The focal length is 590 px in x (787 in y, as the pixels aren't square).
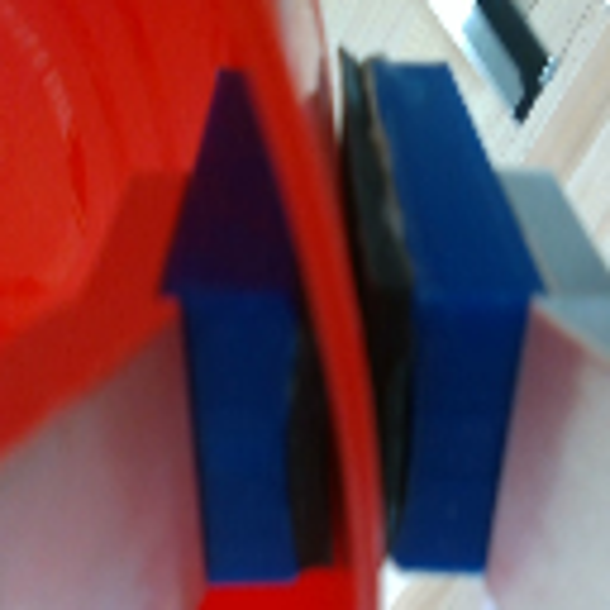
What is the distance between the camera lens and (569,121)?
374 millimetres

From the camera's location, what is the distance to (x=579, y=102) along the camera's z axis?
37.1 centimetres

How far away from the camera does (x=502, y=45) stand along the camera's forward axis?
32.9 centimetres

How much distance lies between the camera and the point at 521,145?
1.234 ft

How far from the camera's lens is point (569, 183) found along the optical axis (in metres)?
0.386

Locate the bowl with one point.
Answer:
(145, 216)
